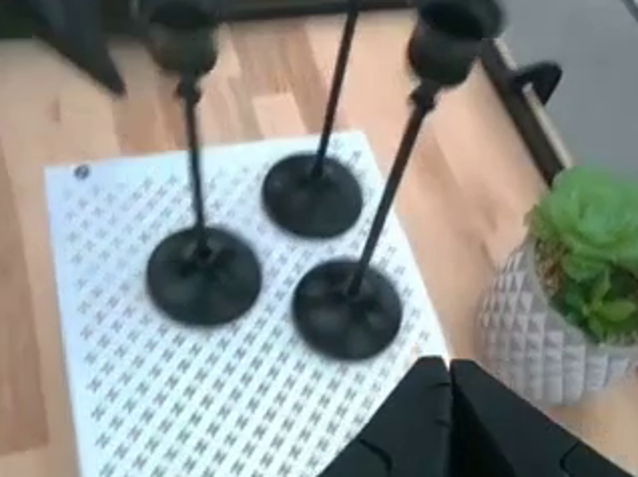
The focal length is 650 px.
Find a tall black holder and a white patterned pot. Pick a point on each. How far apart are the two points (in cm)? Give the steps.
Tall black holder: at (348, 307), depth: about 39.1 cm
White patterned pot: at (548, 361), depth: about 49.1 cm
Gap across the image: about 15.2 cm
Depth gap = 49.1 - 39.1 = 10.0 cm
Straight-line distance = sqrt(gap across the image^2 + depth gap^2) = sqrt(15.2^2 + 10.0^2) = 18.2 cm
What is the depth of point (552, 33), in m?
2.234
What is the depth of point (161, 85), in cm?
64.2
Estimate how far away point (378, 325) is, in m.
0.395
